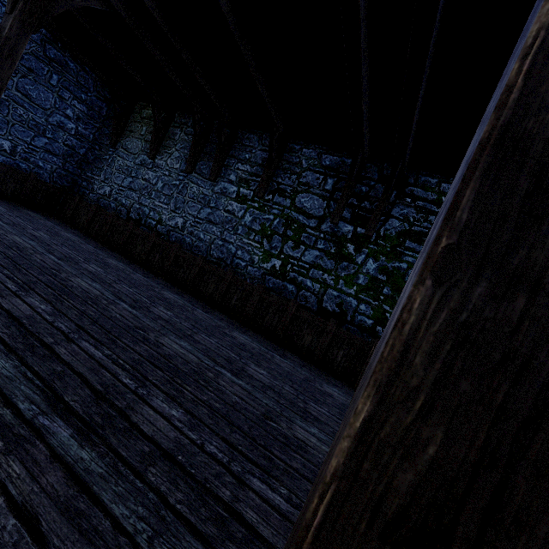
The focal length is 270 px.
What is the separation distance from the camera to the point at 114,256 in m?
7.76

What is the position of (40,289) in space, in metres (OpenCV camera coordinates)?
(-2.88, 0.18, 3.38)

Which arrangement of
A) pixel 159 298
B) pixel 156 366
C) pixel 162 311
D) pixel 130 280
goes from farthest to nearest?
pixel 130 280
pixel 159 298
pixel 162 311
pixel 156 366

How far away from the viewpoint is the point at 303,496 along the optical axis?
2.00m

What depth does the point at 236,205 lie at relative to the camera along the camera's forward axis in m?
7.85

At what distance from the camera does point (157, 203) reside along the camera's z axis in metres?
8.83

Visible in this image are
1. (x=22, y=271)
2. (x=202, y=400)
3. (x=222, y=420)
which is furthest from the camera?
(x=22, y=271)

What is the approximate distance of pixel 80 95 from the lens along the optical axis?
30.5ft

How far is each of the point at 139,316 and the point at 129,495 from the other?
2.91 metres

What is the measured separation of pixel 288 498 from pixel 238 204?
6.99 metres

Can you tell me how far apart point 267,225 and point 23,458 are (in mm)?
6551

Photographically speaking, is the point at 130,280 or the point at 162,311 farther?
the point at 130,280

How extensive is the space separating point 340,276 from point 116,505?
583 centimetres

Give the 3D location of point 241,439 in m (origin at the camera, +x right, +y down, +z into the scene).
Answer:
(-0.28, 1.39, 2.31)

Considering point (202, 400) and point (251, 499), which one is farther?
point (202, 400)

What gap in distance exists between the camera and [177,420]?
217cm

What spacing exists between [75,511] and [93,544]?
18 centimetres

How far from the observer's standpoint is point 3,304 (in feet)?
8.78

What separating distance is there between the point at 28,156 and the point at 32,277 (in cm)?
794

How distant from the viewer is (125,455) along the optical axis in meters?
1.66

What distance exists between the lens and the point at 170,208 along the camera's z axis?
340 inches

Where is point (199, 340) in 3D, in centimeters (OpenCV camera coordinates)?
(-115, 101, 422)

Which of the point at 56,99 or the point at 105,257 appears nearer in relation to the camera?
the point at 105,257
